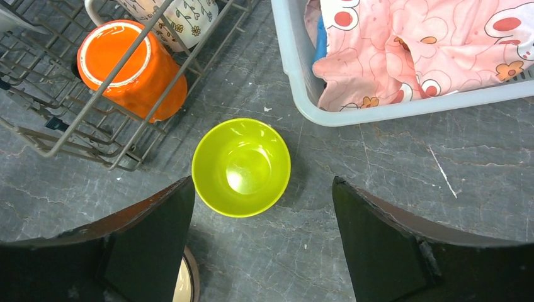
1. How far is the lime-green bowl at pixel (x=242, y=160) displaced sideways from the gripper fingers? Reply in plain English.
Compared with the fingertips, the lime-green bowl at pixel (x=242, y=160) sits off to the side by 29 mm to the left.
2. Which side of the fingers is the thin white scratch at pixel (x=444, y=174) on, and how far over? Reply in plain English.
Centering the tool tip on the thin white scratch at pixel (x=444, y=174) calls for a sideways translation of 217 mm to the right.
3. Do you know how far the fingertips are from the patterned mug at pixel (x=189, y=15)? Reply in plain English.
Measured at the fingertips, my distance to the patterned mug at pixel (x=189, y=15) is 252 mm.
4. How far forward is the lime-green bowl at pixel (x=242, y=160), measured from the fingertips along where the gripper points? Reply in plain English.
Looking down the gripper's axis, the fingertips are behind the lime-green bowl at pixel (x=242, y=160) by 131 mm.
5. How much more must the gripper move forward for its fingers to be level with the thin white scratch at pixel (x=444, y=174)? Reply in plain English.
For the fingertips to be even with the thin white scratch at pixel (x=444, y=174), the arm must advance 103 mm.
